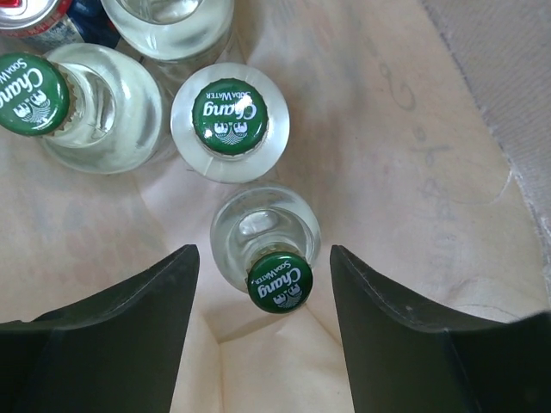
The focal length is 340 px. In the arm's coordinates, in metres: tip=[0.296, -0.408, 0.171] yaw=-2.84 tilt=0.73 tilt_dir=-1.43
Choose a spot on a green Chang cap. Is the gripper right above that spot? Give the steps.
Green Chang cap: pixel (280, 282)
Where the gripper would land: (263, 253)
Offset right in the picture ≈ 0.004 m
Offset up in the picture ≈ -0.008 m
Picture right, in the arm's axes = (cos(yaw), sin(yaw)) = (cos(-2.84), sin(-2.84)) = (-0.955, -0.297)
Picture up, in the arm's axes = (-sin(yaw), cos(yaw)) = (0.297, -0.955)
Move = offset right · picture right + offset up · picture up = 0.004 · (-0.955, -0.297) + (-0.008) · (0.297, -0.955) = (-0.006, 0.006) m
New position = tip + move = (0.296, -0.408) + (-0.006, 0.006) = (0.290, -0.402) m
Length of the move = √((-0.006)² + 0.006²) = 0.008 m
Lined up (within 0.02 m)? 0.008 < 0.02, so yes
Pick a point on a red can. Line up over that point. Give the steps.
Red can: pixel (26, 17)
Where the gripper would land: (263, 253)
Offset right in the picture ≈ -0.096 m
Offset up in the picture ≈ 0.099 m
Picture right, in the arm's axes = (cos(yaw), sin(yaw)) = (cos(-2.84), sin(-2.84)) = (-0.955, -0.297)
Picture up, in the arm's axes = (-sin(yaw), cos(yaw)) = (0.297, -0.955)
Move = offset right · picture right + offset up · picture up = -0.096 · (-0.955, -0.297) + 0.099 · (0.297, -0.955) = (0.121, -0.066) m
New position = tip + move = (0.296, -0.408) + (0.121, -0.066) = (0.417, -0.474) m
Length of the move = √(0.121² + (-0.066)²) = 0.138 m
Lined up before the move (within 0.02 m)? 0.138 ≥ 0.02, so no
